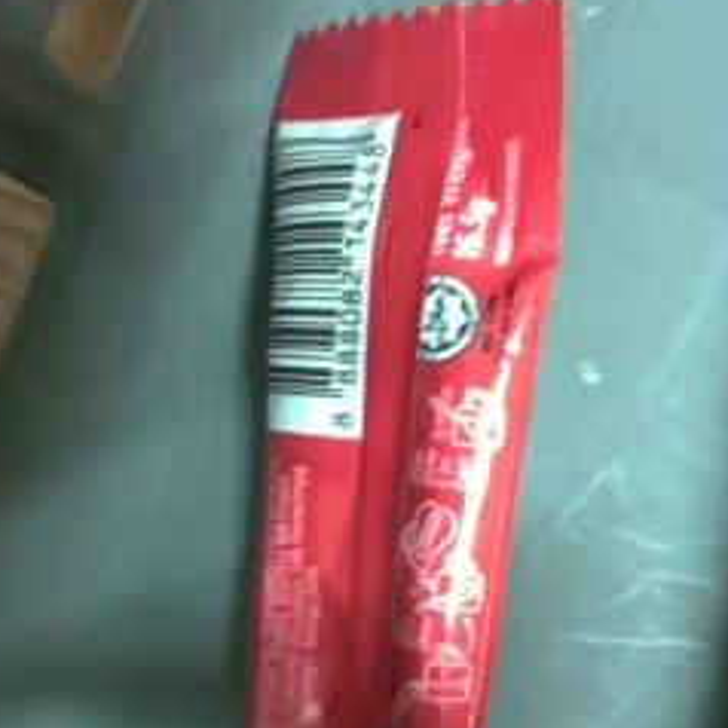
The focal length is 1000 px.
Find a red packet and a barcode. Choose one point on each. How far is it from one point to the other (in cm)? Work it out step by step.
Red packet: pixel (423, 90), depth ≈ 9.4 cm
Barcode: pixel (334, 154), depth ≈ 9.5 cm
Offset across the image ≈ 1.0 cm
Depth offset = 9.5 - 9.4 = 0.1 cm
Total distance = √(offset across the image² + depth offset²) = √(1.0² + 0.1²) = 1.0 cm
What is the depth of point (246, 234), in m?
0.101
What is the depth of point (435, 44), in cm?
9.5
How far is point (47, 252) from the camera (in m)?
0.091
